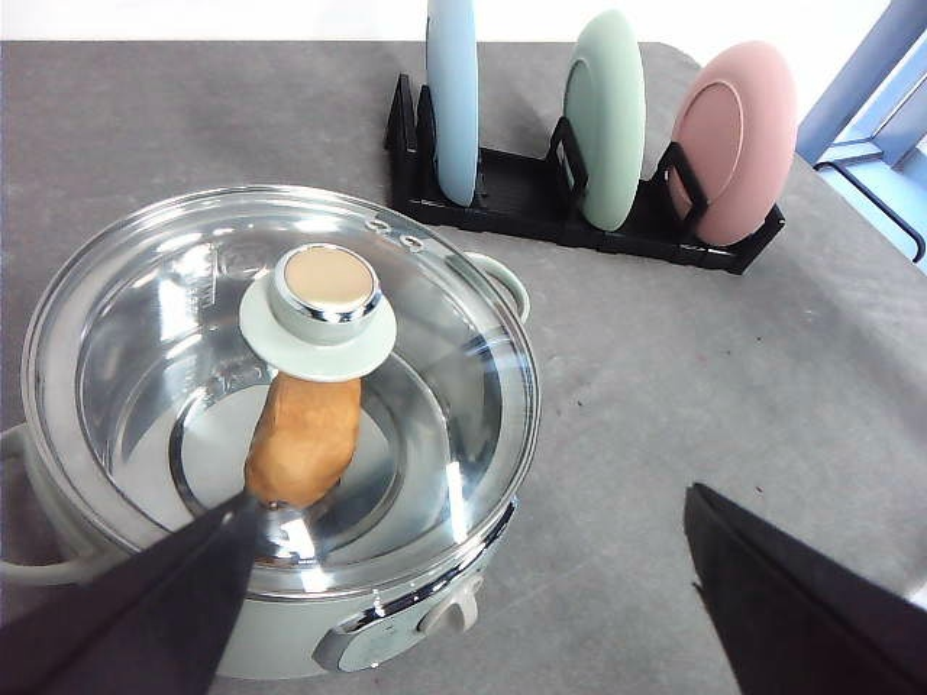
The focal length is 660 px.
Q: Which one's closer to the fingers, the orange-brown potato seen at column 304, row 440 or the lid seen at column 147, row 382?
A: the orange-brown potato
